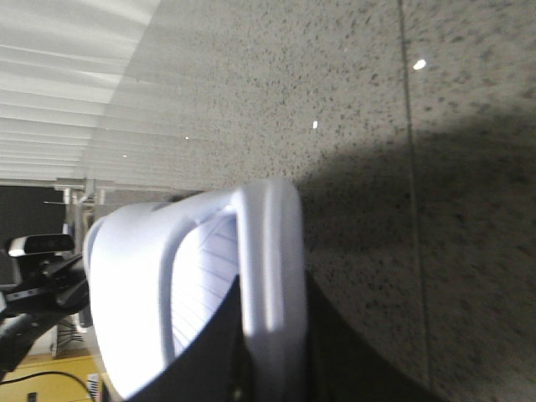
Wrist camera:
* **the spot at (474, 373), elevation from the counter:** 0.0 inches
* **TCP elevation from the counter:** 3.1 inches
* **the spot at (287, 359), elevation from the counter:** 3.8 inches
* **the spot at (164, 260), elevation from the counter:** 4.1 inches
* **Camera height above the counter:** 5.5 inches
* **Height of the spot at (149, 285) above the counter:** 4.1 inches
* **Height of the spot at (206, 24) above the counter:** 0.0 inches
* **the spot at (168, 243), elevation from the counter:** 4.0 inches
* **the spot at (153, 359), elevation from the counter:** 4.0 inches
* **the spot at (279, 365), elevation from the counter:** 3.8 inches
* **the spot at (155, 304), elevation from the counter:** 4.1 inches
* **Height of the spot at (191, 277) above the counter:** 2.5 inches
